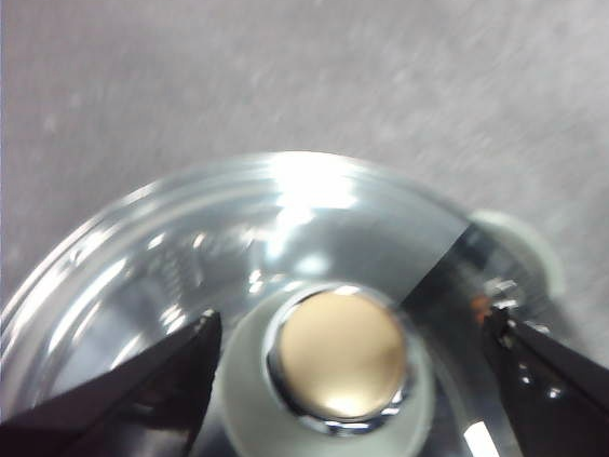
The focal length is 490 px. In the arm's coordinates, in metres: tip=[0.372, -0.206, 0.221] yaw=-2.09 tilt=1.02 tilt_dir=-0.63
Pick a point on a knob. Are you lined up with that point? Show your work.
Knob: at (337, 371)
Going straight down, the gripper lands at: (344, 348)
Gap right in the image ≈ -0.002 m
Gap up in the image ≈ -0.007 m
Image right, in the arm's axes = (cos(yaw), sin(yaw)) = (cos(-2.09), sin(-2.09)) = (-0.496, -0.868)
Image up, in the arm's axes = (-sin(yaw), cos(yaw)) = (0.868, -0.496)
Move = gap right · image right + gap up · image up = -0.002 · (-0.496, -0.868) + (-0.007) · (0.868, -0.496) = (-0.005, 0.005) m
Goal = tip + move = (0.372, -0.206) + (-0.005, 0.005) = (0.367, -0.201) m
Distance to move = √((-0.005)² + 0.005²) = 0.007 m
Lined up (within 0.02 m)? 0.007 < 0.02, so yes
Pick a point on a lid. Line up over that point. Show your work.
Lid: at (217, 247)
Going straight down, the gripper lands at: (344, 348)
Gap right in the image ≈ -0.052 m
Gap up in the image ≈ 0.076 m
Image right, in the arm's axes = (cos(yaw), sin(yaw)) = (cos(-2.09), sin(-2.09)) = (-0.496, -0.868)
Image up, in the arm's axes = (-sin(yaw), cos(yaw)) = (0.868, -0.496)
Move = gap right · image right + gap up · image up = -0.052 · (-0.496, -0.868) + 0.076 · (0.868, -0.496) = (0.092, 0.007) m
Goal = tip + move = (0.372, -0.206) + (0.092, 0.007) = (0.464, -0.199) m
Distance to move = √(0.092² + 0.007²) = 0.092 m
Lined up already (within 0.02 m)? 0.092 ≥ 0.02, so no
